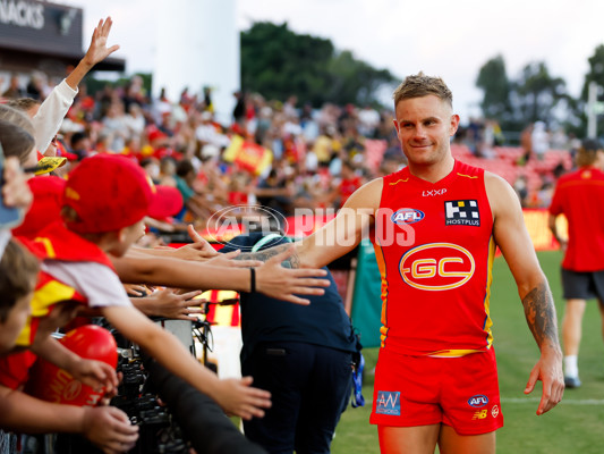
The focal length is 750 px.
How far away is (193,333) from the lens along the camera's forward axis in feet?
12.6

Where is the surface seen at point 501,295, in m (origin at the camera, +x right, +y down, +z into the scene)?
(3.38, 1.16, 12.64)

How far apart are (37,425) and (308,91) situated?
221 feet

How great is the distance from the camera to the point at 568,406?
650 cm

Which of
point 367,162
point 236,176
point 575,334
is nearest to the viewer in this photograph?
point 575,334

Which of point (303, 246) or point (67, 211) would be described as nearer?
point (67, 211)

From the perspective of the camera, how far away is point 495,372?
3.32 m

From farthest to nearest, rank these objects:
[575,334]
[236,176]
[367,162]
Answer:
[367,162] > [236,176] > [575,334]

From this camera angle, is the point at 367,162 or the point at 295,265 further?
the point at 367,162

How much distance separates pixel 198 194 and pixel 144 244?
6317mm

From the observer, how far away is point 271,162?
19.9m

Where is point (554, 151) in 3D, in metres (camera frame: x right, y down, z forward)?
(13.00, -3.88, 38.32)

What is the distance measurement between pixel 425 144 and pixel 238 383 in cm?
156

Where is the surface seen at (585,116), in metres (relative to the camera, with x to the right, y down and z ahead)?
(26.94, -10.51, 70.81)

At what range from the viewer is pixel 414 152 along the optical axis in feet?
10.9

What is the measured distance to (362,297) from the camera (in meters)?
7.22

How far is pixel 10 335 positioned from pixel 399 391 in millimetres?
1711

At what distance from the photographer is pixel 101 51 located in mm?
3947

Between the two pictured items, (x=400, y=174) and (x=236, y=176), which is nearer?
(x=400, y=174)

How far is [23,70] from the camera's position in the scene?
33.5 m

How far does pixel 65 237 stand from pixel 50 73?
3404 cm

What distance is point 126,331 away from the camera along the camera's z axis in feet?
7.21

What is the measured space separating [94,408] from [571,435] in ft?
14.5
